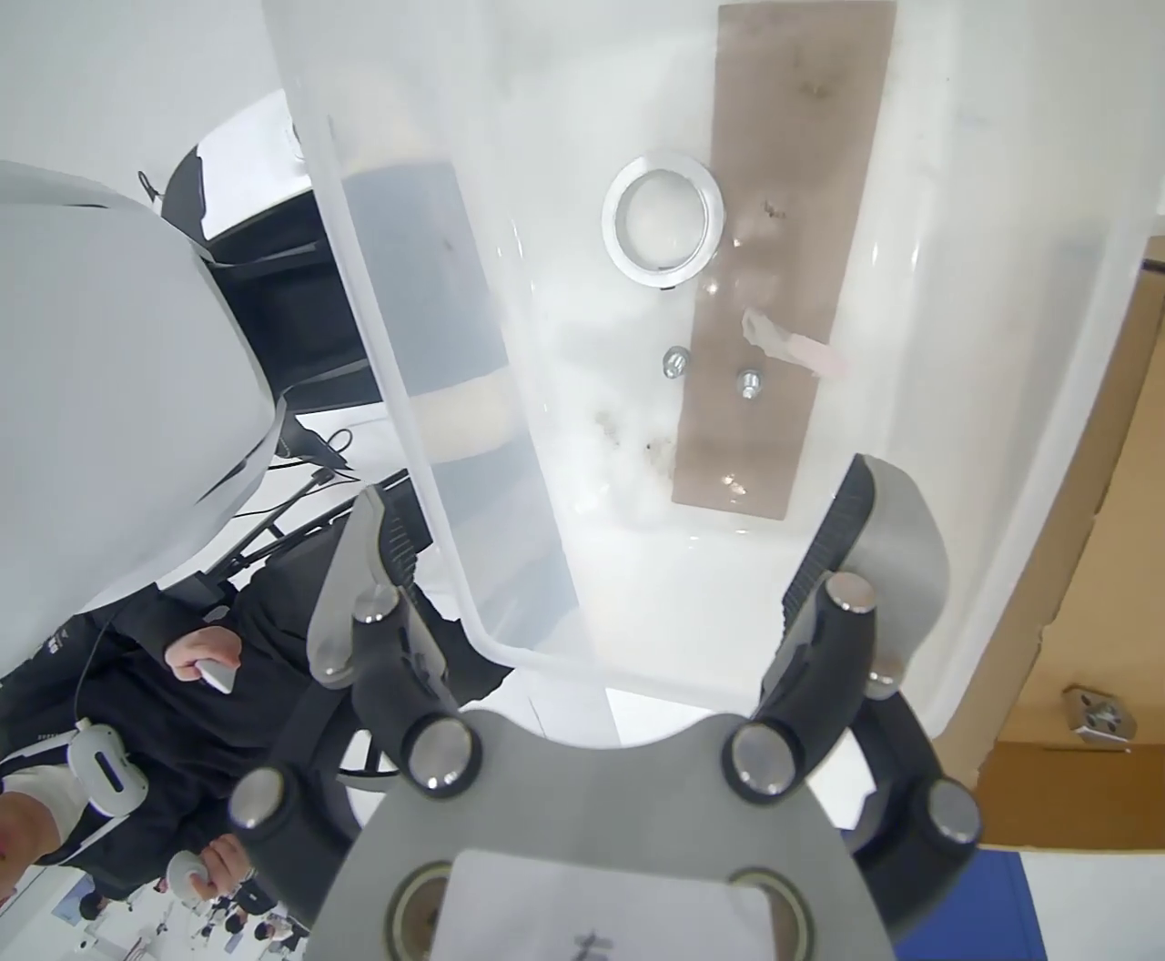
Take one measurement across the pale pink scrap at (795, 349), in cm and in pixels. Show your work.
Real size: about 4.8 cm
Edge pixels: (742, 323), (839, 371)
Size in the image = sqrt((839 - 742)^2 + (371 - 323)^2) = 108 px
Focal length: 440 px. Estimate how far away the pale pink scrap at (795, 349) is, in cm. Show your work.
Depth = focal length * real size / size in the image = 440 * 4.8 / 108 = 19.6 cm
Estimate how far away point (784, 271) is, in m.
0.18
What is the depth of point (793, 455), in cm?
21.8
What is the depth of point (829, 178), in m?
0.16
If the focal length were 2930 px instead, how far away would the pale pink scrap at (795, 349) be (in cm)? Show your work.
Depth = focal length * real size / size in the image = 2930 * 4.8 / 108 = 130.2 cm
